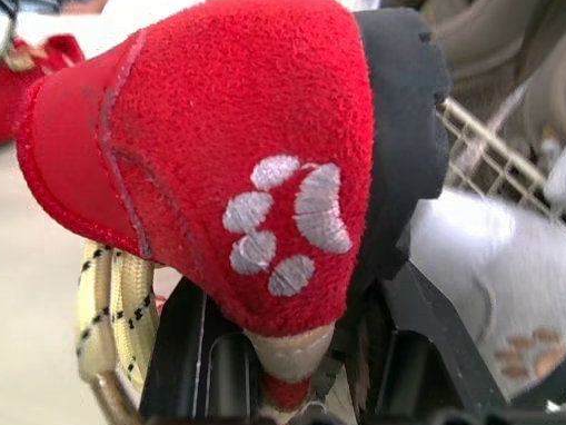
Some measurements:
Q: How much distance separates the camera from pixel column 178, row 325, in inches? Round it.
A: 3 inches.
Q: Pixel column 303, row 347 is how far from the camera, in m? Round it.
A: 0.06 metres.
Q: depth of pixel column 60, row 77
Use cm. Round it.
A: 7 centimetres.
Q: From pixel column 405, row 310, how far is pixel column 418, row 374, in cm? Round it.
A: 1 centimetre.
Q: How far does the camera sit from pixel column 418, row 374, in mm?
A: 64 millimetres.
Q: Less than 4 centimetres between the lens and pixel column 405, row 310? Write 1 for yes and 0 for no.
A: 0
